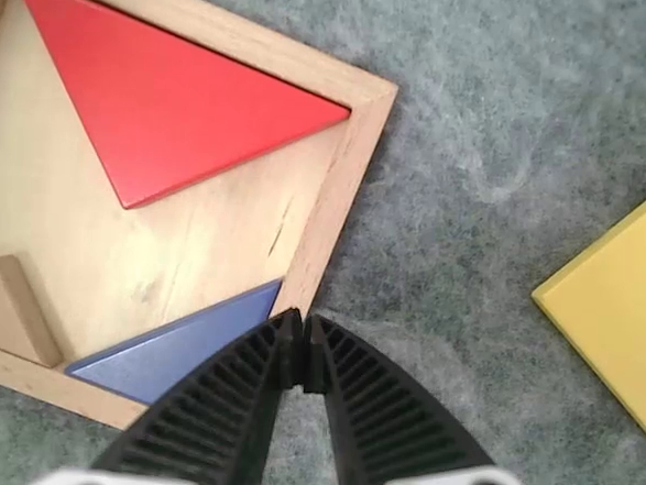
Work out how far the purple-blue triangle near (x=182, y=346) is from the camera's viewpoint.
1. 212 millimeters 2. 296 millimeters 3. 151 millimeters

3.

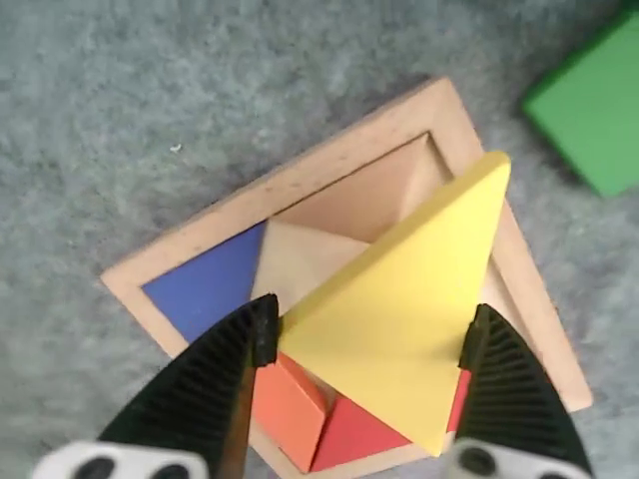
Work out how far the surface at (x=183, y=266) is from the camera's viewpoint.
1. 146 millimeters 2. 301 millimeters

1.

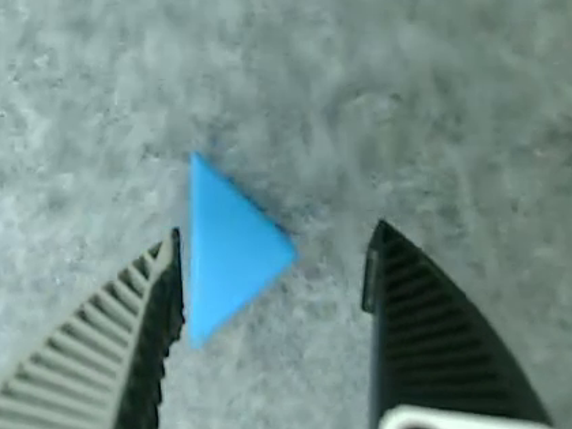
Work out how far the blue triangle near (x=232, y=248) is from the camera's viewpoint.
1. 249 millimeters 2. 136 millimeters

2.

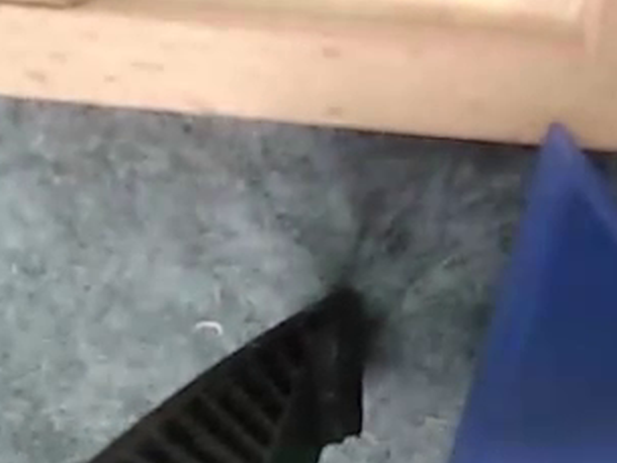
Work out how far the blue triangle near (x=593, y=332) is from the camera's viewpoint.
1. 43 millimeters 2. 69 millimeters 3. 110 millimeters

3.

